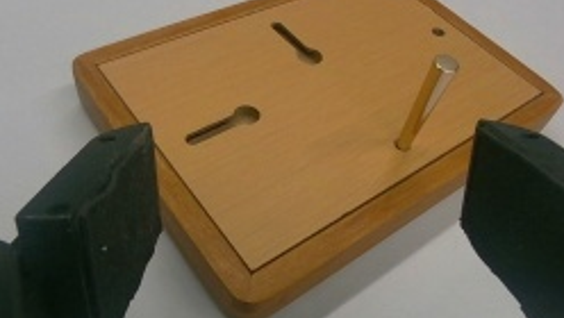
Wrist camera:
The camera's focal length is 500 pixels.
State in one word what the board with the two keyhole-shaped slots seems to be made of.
Wood
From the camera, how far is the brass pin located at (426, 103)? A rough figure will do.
165 mm
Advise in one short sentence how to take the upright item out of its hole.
Grip it near the top and pull along its length.
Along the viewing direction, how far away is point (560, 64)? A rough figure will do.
275 mm
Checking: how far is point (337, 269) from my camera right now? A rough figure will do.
165 mm
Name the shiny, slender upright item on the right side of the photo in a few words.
a metal peg
